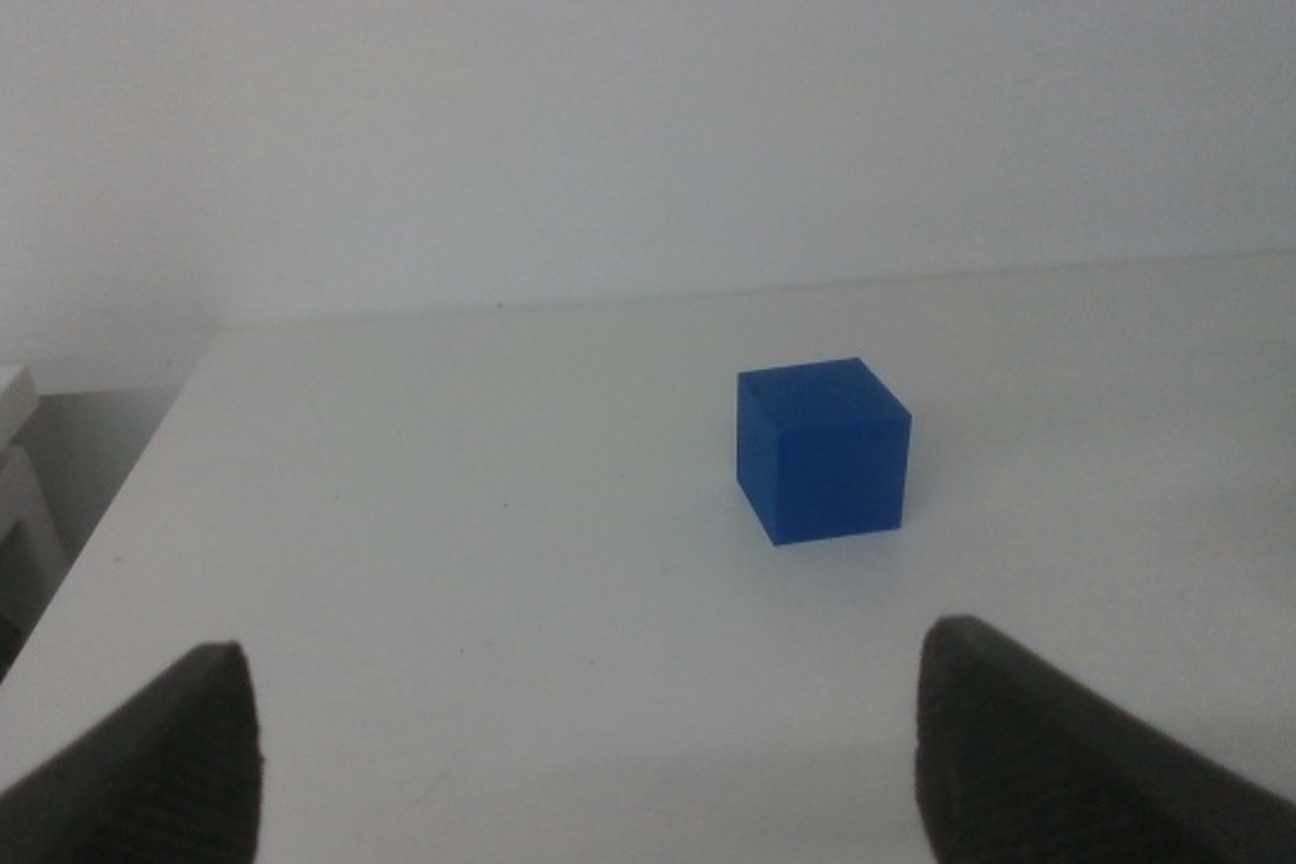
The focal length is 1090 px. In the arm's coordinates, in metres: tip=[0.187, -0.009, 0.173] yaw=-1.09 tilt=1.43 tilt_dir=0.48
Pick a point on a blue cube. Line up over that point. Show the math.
Blue cube: pixel (826, 423)
Spot straight below the gripper: below the picture
Gap right in the picture ≈ 0.089 m
Gap up in the picture ≈ 0.255 m
Picture right, in the arm's axes = (cos(yaw), sin(yaw)) = (cos(-1.09), sin(-1.09)) = (0.462, -0.887)
Picture up, in the arm's axes = (-sin(yaw), cos(yaw)) = (0.887, 0.462)
Move = gap right × picture right + gap up × picture up = 0.089 × (0.462, -0.887) + 0.255 × (0.887, 0.462) = (0.267, 0.039) m
Goal = tip + move = (0.187, -0.009) + (0.267, 0.039) = (0.454, 0.030) m
Length of the move = √(0.267² + 0.039²) = 0.270 m
Lined up before moving (within 0.02 m)? 0.270 ≥ 0.02, so no
